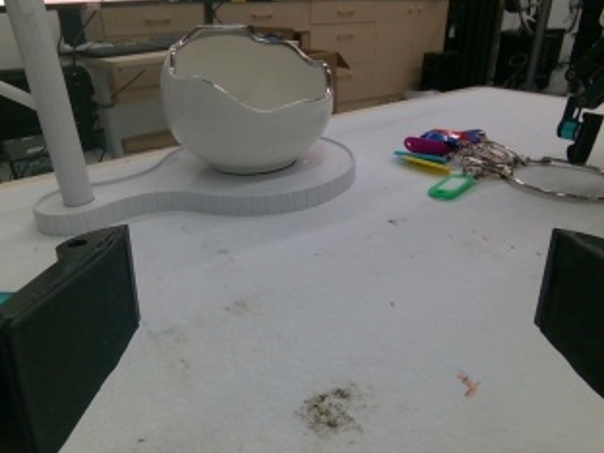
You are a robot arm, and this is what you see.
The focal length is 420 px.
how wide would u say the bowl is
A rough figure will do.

The bowl: about 12 cm.

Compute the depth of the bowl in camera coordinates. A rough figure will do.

I'd estimate 29 cm.

